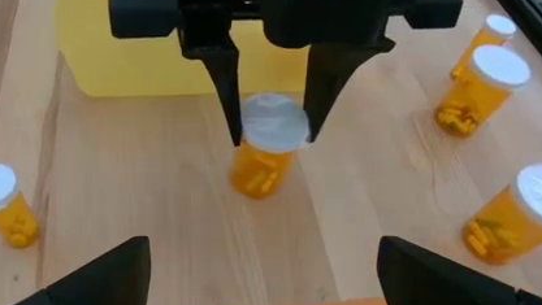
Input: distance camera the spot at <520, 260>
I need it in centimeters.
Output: 32.1
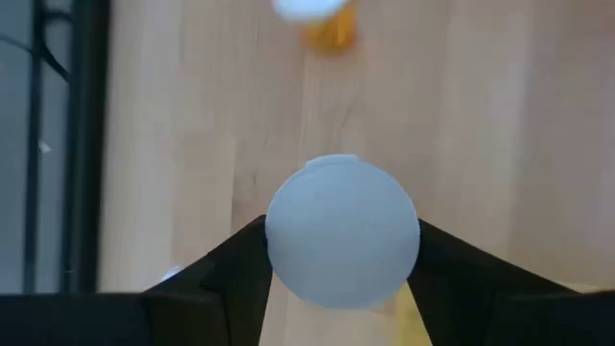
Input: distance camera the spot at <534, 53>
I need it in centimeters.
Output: 19.0
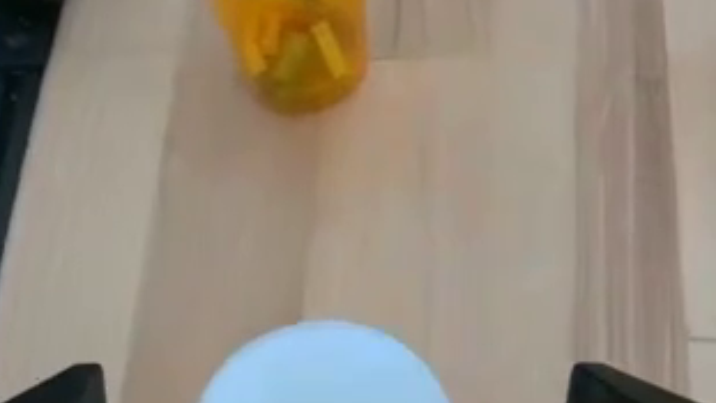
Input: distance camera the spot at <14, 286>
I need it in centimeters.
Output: 20.5
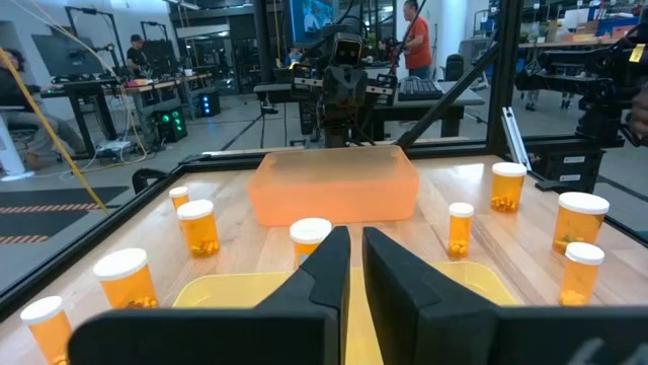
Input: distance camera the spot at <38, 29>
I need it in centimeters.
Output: 361.4
